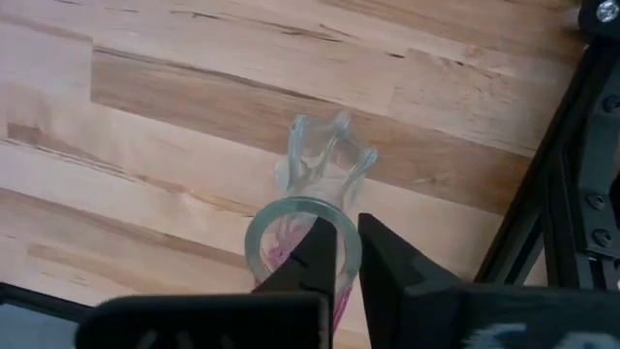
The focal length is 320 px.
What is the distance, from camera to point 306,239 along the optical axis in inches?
3.35

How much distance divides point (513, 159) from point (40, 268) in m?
0.395

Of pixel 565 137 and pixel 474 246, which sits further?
pixel 474 246

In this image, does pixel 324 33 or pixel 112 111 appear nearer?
pixel 324 33

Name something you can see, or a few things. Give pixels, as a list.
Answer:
- pink vase (281, 238)

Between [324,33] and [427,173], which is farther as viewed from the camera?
[427,173]

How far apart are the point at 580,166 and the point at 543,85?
0.055 metres

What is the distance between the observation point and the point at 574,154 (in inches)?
7.04

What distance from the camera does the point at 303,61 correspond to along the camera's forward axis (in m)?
0.203

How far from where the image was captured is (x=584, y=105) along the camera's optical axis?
0.591 feet

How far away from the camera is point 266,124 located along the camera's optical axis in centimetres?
21.8

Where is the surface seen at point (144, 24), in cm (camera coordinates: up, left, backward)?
(9.9, 11.3, -20.4)

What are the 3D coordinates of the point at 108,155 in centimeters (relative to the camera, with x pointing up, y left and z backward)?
(1.5, 15.9, -23.6)

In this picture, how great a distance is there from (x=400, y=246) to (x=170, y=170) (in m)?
0.205

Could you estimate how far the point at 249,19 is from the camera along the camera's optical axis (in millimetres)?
198

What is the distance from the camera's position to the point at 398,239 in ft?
0.274

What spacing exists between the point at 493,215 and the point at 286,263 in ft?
0.663

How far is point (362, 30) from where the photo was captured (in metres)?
0.194
